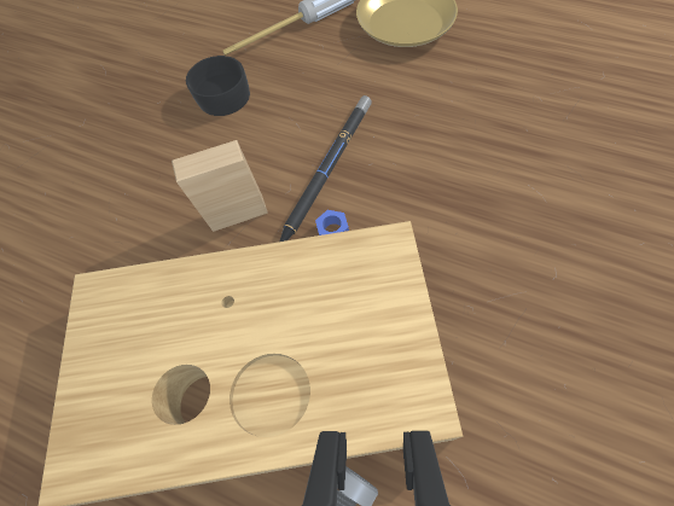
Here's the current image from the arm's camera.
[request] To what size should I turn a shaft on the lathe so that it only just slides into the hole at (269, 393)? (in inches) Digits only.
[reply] 1.6
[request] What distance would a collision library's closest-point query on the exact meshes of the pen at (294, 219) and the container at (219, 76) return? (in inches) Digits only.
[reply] 3.3
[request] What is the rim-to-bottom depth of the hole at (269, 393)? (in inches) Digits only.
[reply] 0.2
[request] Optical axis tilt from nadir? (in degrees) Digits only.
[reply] 29
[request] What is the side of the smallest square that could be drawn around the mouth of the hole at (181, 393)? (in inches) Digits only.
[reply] 1.1
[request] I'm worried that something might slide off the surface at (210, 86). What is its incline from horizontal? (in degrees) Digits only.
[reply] 1
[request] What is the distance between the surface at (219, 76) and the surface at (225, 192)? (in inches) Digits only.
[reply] 5.7
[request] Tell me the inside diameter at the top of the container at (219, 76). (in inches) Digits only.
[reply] 1.6
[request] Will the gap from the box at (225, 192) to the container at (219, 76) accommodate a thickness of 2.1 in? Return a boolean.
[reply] true
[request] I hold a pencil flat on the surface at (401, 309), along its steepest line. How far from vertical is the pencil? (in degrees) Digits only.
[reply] 90
